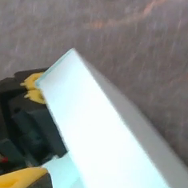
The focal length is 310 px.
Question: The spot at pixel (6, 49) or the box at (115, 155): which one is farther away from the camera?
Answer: The spot at pixel (6, 49) is further.

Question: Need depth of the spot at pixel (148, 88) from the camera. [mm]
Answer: That's 323 mm.

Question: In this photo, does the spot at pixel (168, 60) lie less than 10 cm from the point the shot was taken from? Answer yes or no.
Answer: No

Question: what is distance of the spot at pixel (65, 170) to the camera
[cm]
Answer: It's 34.5 cm away.

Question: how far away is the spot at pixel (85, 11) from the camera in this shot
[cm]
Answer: The camera is 43.5 cm from the spot at pixel (85, 11).

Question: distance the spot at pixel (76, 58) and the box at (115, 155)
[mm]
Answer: Approximately 99 mm.

